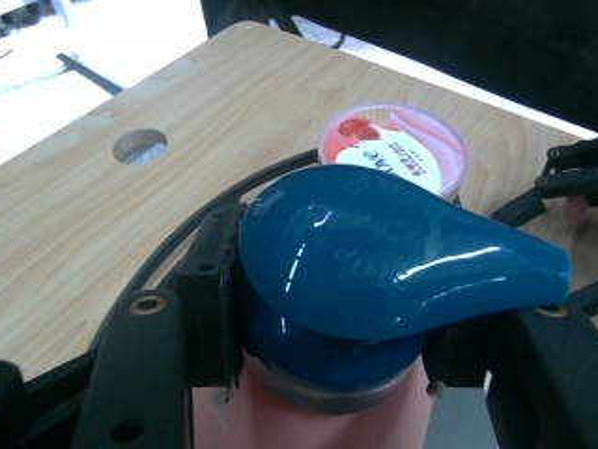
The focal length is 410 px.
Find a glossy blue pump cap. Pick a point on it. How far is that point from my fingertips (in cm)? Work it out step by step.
Where the fingertips would meet: pixel (320, 251), depth: about 11.4 cm
Glossy blue pump cap: pixel (374, 264), depth: about 7.1 cm
Forward = object depth - fingertip depth = 7.1 - 11.4 = -4.3 cm
Right of the fingertips: about 0.6 cm
Down from the fingertips: about 0.0 cm
Distance = sqrt(forward^2 + right^2 + down^2) = sqrt((-4.3)^2 + 0.6^2 + 0.0^2) = 4.3 cm
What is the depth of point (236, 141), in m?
0.38
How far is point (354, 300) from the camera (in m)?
0.07
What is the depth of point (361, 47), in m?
1.45
